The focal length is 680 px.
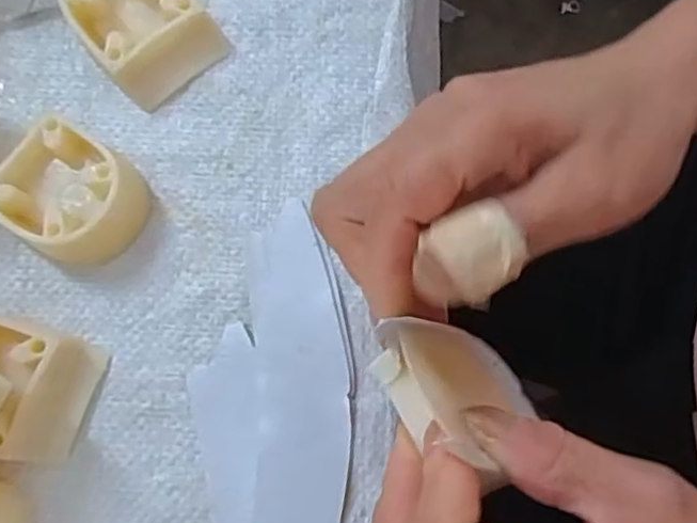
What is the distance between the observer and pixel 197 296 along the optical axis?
0.274 meters

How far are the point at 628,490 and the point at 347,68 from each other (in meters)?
0.201

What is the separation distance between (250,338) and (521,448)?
12.6 centimetres

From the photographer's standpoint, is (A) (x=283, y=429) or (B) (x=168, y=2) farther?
(B) (x=168, y=2)

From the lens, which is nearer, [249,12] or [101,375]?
[101,375]

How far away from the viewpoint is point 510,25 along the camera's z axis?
106.2 centimetres

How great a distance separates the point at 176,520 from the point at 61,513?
4.2 cm

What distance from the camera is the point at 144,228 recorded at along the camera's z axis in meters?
0.283

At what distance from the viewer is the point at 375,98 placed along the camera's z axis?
0.287m

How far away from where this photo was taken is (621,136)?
17.4 cm

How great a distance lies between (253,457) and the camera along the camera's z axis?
25.4 centimetres

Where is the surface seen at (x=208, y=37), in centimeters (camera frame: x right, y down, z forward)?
(-5.6, -9.1, 28.9)

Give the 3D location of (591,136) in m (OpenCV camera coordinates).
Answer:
(0.063, -0.033, 0.171)

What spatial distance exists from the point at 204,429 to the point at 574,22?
1.005m

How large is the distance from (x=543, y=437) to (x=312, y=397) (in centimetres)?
10.5

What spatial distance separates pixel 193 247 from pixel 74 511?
4.17 inches

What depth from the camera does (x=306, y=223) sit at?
0.275 meters

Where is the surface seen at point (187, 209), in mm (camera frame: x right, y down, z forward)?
(-63, -21, 283)

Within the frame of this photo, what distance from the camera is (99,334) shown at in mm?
275

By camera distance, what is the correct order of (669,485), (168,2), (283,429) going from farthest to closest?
(168,2) → (283,429) → (669,485)

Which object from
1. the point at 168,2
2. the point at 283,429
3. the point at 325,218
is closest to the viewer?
the point at 325,218

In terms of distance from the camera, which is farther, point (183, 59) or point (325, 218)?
point (183, 59)

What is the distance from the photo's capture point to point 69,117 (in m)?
0.295
